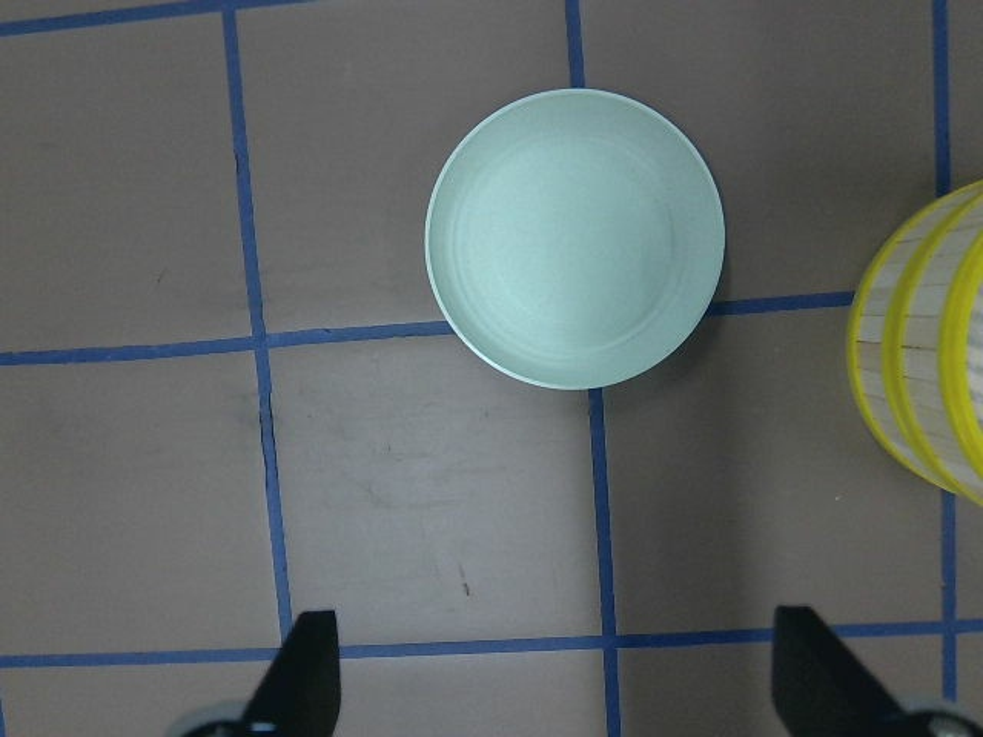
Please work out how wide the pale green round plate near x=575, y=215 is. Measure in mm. I'd say 198mm.
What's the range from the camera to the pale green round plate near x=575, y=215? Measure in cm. About 49.5cm from the camera.
